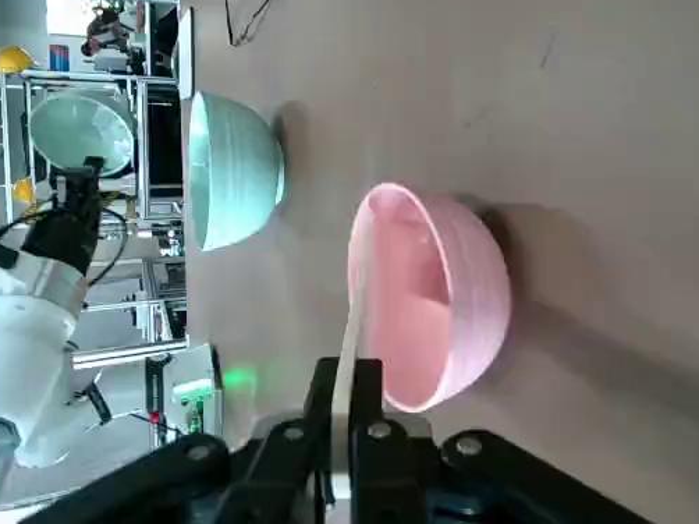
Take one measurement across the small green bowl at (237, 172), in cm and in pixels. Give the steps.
Real span ≈ 16.5 cm
Edges: (236, 102), (236, 241)
Apparent span = 241 - 102 = 139 px
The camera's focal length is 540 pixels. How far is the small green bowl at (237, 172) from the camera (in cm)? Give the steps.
Depth = focal length × real span / apparent span = 540 × 16.5 / 139 = 64.1 cm
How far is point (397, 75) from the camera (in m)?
0.40
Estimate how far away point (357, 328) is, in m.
0.16
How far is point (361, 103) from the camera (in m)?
0.46
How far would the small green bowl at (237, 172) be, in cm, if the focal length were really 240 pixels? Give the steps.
Depth = focal length × real span / apparent span = 240 × 16.5 / 139 = 28.5 cm
